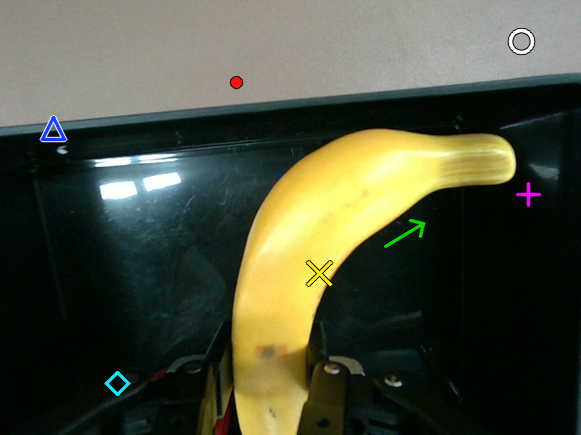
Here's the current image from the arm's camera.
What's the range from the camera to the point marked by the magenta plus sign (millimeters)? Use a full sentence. The point marked by the magenta plus sign has a depth from the camera of 190mm.
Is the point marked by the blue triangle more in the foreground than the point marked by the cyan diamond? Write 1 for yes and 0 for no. 0
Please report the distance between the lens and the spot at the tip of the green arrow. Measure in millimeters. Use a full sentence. The distance from the camera to the spot at the tip of the green arrow is 252mm.
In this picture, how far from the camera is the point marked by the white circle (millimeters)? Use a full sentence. The point marked by the white circle is at a depth of 233mm.
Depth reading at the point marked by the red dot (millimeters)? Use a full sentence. The distance between the camera and the point marked by the red dot comes out to 234mm.
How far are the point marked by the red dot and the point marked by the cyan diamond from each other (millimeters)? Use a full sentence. distance from the point marked by the red dot to the point marked by the cyan diamond is roughly 192mm
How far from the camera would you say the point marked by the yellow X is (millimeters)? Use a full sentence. The photo places the point marked by the yellow X at a depth of 124mm.
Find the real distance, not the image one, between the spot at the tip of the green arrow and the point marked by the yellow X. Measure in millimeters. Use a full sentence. As the crow flies, the spot at the tip of the green arrow to the point marked by the yellow X is 154mm.
